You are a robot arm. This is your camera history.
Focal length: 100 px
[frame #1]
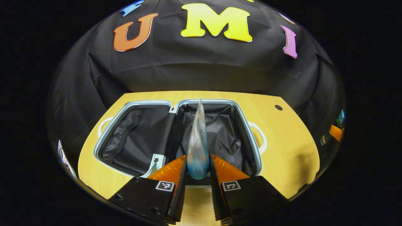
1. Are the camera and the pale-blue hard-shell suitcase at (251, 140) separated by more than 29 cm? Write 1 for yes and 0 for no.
0
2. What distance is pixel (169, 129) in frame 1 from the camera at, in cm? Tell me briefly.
Around 24.7 cm.
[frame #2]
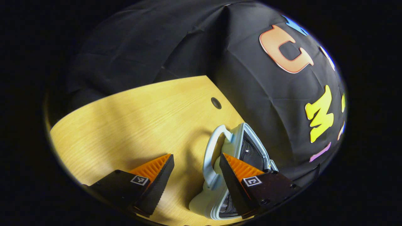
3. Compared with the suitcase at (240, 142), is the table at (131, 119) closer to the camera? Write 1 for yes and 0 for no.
1
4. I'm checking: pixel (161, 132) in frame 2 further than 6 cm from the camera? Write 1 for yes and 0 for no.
1
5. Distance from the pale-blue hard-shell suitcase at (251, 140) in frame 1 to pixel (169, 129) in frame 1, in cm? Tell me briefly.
About 21.4 cm.
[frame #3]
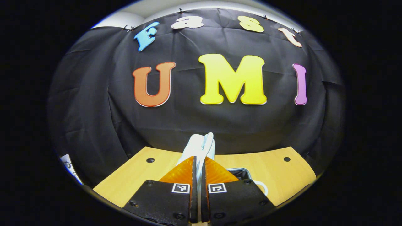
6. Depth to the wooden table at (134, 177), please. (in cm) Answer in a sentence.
Its depth is about 30.0 cm.
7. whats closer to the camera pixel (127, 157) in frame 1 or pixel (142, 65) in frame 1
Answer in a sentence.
Pixel (127, 157) in frame 1 is the nearer one.
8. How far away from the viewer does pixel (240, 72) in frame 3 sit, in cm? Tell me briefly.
40.7 cm, roughly.
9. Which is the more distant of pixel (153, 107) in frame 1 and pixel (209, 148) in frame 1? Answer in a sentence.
Pixel (153, 107) in frame 1 sits farther back.
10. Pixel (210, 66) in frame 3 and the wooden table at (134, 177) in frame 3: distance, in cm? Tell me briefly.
Best guess: 71.0 cm.
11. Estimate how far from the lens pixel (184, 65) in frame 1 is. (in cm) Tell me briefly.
Depth: 41.5 cm.
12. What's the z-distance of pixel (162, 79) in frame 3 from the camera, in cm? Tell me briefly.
Depth: 47.9 cm.
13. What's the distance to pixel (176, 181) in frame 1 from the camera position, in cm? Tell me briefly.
7.2 cm or so.
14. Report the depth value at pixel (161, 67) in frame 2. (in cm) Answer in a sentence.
I'd say 41.1 cm.
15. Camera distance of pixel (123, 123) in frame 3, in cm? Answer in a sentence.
Pixel (123, 123) in frame 3 sits about 56.7 cm away.
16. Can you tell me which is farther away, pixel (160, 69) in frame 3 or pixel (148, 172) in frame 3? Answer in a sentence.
The farther one is pixel (160, 69) in frame 3.
